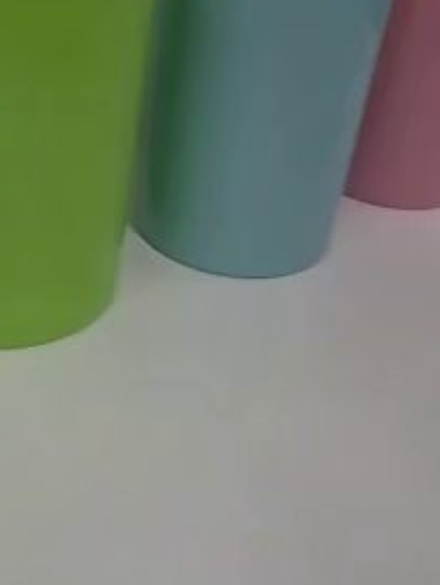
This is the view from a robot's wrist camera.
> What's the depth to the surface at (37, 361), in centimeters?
Approximately 46.8 centimeters
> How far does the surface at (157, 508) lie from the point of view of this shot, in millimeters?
Approximately 400 millimeters
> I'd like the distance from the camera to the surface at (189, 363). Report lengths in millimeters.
Approximately 484 millimeters
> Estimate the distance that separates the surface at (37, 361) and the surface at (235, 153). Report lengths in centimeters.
Approximately 16.8 centimeters
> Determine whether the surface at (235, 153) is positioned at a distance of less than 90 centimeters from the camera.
Yes
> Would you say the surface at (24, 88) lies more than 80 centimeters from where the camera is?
No
